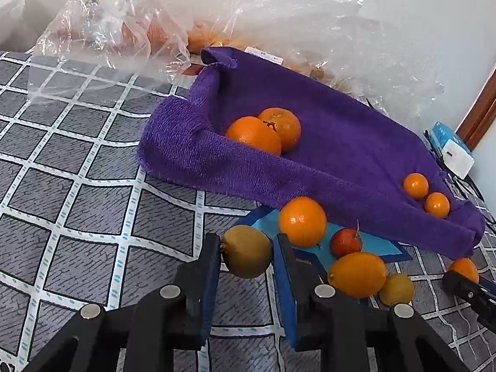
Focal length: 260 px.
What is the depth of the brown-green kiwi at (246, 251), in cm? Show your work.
Actual size ≈ 2.4 cm
Edge pixels: (246, 225), (246, 278)
Apparent size = 278 - 225 = 53 px
Depth = focal length * actual size / apparent size = 260 * 2.4 / 53 = 11.8 cm
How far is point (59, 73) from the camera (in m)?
0.196
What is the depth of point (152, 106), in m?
0.219
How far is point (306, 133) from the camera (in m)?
0.280
